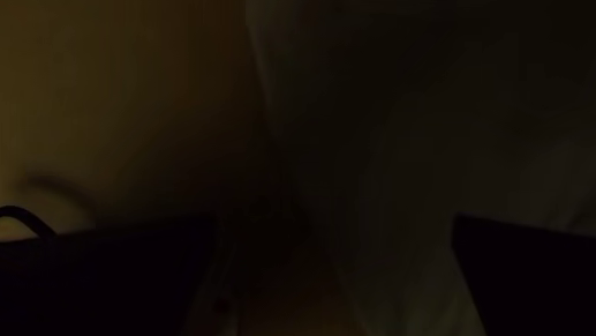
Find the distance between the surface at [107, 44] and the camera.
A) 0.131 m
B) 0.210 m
A)
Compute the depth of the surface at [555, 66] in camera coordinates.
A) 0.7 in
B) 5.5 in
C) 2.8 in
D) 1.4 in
B)
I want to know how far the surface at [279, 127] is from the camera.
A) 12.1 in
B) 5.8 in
B)
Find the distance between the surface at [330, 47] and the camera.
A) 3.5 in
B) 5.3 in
B)
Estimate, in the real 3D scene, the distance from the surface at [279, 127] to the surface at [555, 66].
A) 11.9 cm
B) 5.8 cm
A)
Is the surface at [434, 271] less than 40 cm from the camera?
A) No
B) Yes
B)
